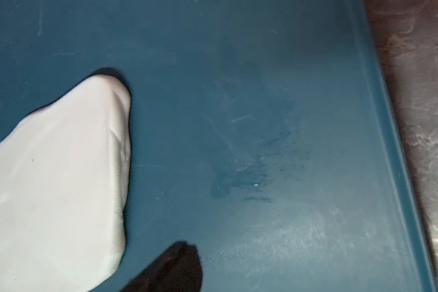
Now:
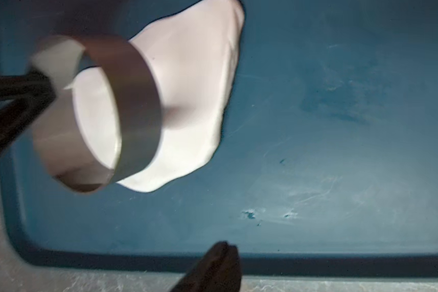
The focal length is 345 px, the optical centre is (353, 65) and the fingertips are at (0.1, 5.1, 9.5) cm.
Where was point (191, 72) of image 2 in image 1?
[76, 172]
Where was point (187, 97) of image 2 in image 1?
[76, 202]
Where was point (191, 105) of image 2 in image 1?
[82, 211]
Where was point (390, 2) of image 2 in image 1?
[293, 60]
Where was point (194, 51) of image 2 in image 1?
[76, 147]
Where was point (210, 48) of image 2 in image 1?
[92, 142]
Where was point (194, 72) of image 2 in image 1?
[79, 171]
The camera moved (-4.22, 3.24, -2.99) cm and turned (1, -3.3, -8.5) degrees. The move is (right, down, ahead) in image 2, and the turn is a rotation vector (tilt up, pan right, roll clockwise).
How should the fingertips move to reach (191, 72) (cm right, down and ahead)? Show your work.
Match in image 1: (76, 172)
Lens distortion: small
Without the rotation = (76, 172) rotated by (-1, 3.3, 8.5) degrees = (94, 135)
Parallax in x = 94 - 191 = -97 px
Pixels from centre = 94 - 353 = -259 px
Depth = (focal length * move right - pixels from centre * move ahead) / parallax = (345 * (-4.22) - (-259) * (-2.99)) / (-97) = (-1455.9 - 774.41) / (-97) = -2230.31 / (-97) = 23.0 cm
Right of the camera = (x - centre x) * depth / focal length = (191 - 353) * 23.0 / 345 = -10.8 cm
Down from the camera = (y - centre y) * depth / focal length = (72 - 65) * 23.0 / 345 = 0.5 cm
Offset = (right, down, depth) - fingertips = (-10.8, 0.5, 23.0) - (0.1, 5.1, 9.5) = (-10.9, -4.6, 13.5) cm
If I closed now, would that point be between the fingertips? no
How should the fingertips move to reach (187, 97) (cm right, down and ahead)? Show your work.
Match in image 1: (76, 202)
Lens distortion: small
Without the rotation = (76, 202) rotated by (-1, 3.3, 8.5) degrees = (89, 163)
Parallax in x = 89 - 187 = -98 px
Pixels from centre = 89 - 353 = -264 px
Depth = (focal length * move right - pixels from centre * move ahead) / parallax = (345 * (-4.22) - (-264) * (-2.99)) / (-98) = (-1455.9 - 789.36) / (-98) = -2245.26 / (-98) = 22.9 cm
Right of the camera = (x - centre x) * depth / focal length = (187 - 353) * 22.9 / 345 = -11.0 cm
Down from the camera = (y - centre y) * depth / focal length = (97 - 65) * 22.9 / 345 = 2.1 cm
Offset = (right, down, depth) - fingertips = (-11.0, 2.1, 22.9) - (0.1, 5.1, 9.5) = (-11.1, -3.0, 13.4) cm
If I closed now, would that point be between the fingertips? no
